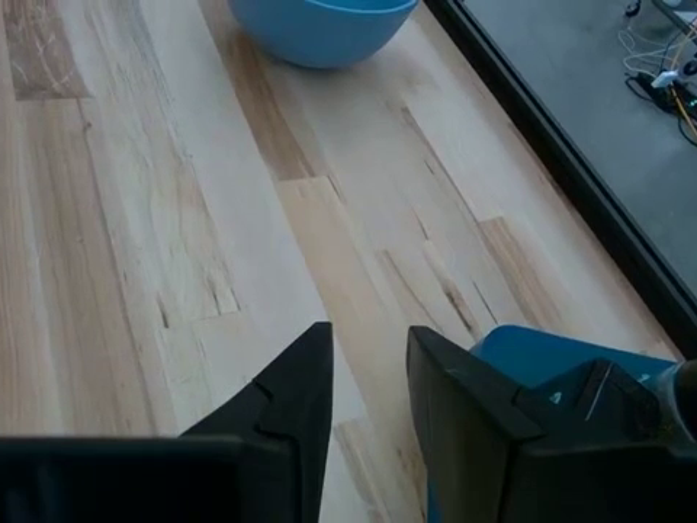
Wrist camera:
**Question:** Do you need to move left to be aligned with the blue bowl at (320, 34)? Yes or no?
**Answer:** Yes

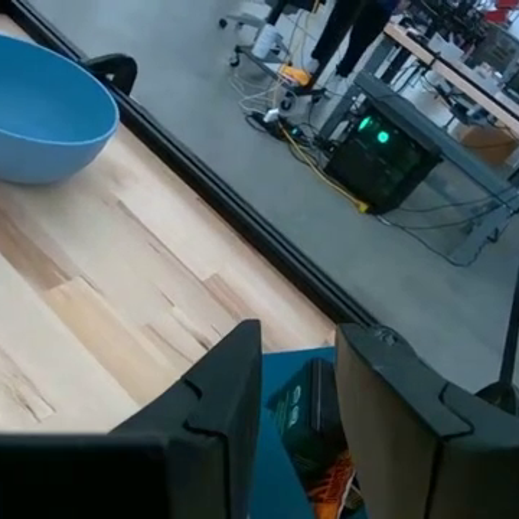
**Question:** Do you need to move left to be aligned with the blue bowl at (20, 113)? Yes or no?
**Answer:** Yes

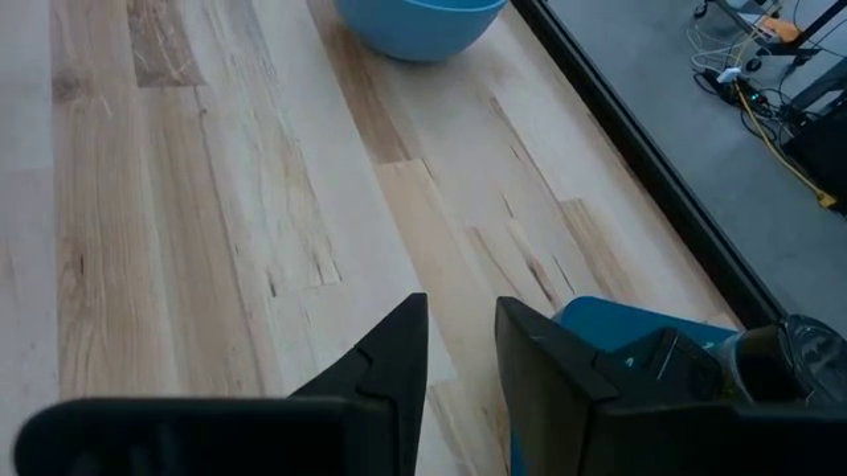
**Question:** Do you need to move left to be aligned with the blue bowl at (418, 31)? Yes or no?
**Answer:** Yes

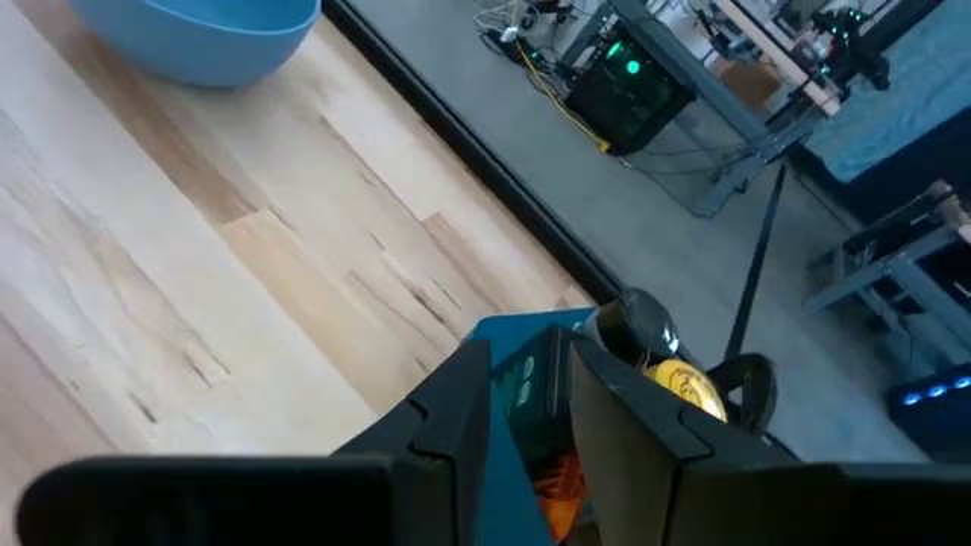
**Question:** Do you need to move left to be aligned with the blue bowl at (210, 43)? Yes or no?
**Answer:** Yes

